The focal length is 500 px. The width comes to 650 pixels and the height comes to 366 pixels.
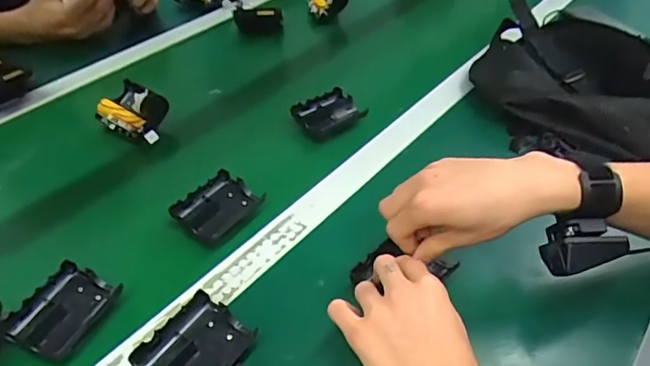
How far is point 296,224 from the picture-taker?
1.705 feet

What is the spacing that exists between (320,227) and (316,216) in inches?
0.92

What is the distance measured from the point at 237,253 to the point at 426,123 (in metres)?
0.31

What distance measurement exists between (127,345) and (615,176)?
42.3 centimetres

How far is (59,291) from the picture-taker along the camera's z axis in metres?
0.44

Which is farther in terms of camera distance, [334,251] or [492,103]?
[492,103]

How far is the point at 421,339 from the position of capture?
0.34 metres

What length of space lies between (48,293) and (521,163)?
1.390 ft

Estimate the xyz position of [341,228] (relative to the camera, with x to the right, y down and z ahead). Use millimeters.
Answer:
(17, 47, 516)

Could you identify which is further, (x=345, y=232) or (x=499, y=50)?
(x=499, y=50)

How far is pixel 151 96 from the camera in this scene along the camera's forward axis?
0.63 meters

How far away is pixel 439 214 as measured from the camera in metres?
0.40

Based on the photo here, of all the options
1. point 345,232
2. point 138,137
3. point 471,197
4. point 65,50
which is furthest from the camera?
point 65,50

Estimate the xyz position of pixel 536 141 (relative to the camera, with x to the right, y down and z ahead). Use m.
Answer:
(0.256, -0.050, 0.607)

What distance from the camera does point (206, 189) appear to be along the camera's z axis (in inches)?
21.07

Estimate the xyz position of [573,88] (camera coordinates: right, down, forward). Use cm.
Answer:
(35.2, -13.4, 71.1)

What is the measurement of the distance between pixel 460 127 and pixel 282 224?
0.27 meters

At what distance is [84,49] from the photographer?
88.1 cm

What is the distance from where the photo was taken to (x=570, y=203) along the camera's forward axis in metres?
0.39

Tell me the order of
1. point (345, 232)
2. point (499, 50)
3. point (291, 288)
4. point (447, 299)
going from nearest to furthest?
1. point (447, 299)
2. point (291, 288)
3. point (345, 232)
4. point (499, 50)

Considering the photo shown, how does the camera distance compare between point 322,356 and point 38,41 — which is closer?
point 322,356

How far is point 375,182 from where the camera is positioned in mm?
569

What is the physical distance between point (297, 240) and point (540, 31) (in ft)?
1.72
